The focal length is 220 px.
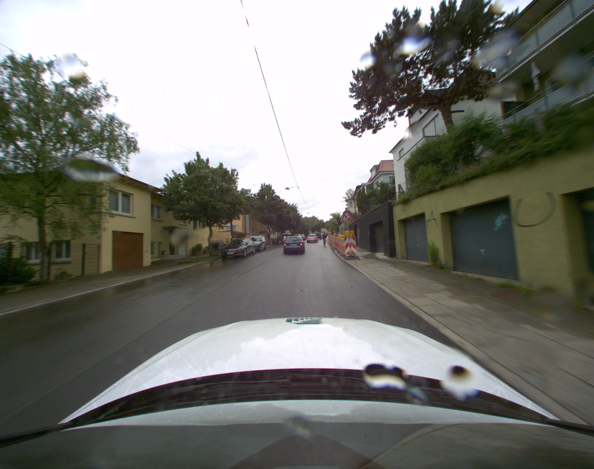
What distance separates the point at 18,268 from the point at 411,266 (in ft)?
53.2

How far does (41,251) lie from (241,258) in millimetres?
10999

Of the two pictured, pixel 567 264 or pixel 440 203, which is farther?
pixel 440 203

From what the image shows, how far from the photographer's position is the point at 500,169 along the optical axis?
556 cm

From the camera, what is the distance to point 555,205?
14.6 ft

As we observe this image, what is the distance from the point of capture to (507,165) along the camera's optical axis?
5296 millimetres

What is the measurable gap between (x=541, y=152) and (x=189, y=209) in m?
17.5

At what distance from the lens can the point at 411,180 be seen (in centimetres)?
1171

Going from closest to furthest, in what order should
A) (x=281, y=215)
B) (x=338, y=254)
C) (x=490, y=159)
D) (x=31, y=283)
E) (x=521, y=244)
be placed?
(x=521, y=244) → (x=490, y=159) → (x=31, y=283) → (x=338, y=254) → (x=281, y=215)

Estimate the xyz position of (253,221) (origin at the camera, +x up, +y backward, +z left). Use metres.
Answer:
(2.12, -42.13, 8.99)

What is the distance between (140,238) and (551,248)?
19494mm

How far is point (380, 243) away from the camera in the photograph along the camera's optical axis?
15.4 meters

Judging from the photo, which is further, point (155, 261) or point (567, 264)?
point (155, 261)

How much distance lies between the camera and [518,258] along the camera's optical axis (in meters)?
5.26

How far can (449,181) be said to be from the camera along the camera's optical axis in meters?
7.44

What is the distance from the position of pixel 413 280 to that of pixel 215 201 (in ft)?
47.8

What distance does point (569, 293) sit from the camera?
14.0 feet

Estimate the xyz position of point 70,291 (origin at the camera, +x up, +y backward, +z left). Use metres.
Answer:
(-1.96, -7.57, 7.87)

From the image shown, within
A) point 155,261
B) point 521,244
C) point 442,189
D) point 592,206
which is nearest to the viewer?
point 592,206

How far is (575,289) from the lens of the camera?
4275mm

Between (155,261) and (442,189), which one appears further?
(155,261)

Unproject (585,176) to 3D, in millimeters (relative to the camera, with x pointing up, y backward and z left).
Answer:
(988, -3934, -5031)

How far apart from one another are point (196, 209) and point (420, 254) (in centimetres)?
1724
